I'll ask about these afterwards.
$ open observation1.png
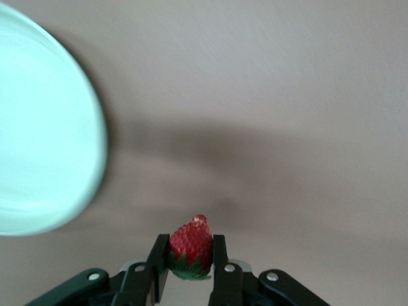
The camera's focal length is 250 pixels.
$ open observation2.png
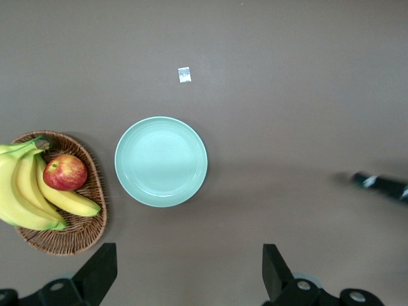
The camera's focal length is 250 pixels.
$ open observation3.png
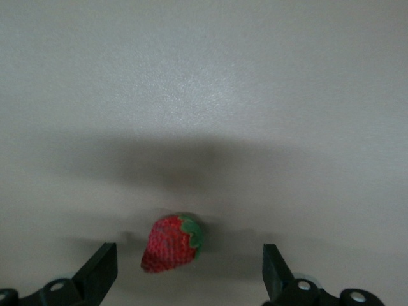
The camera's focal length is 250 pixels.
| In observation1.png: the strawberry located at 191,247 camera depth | 0.138 m |
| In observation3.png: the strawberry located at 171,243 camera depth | 0.149 m |
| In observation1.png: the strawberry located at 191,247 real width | 0.026 m |
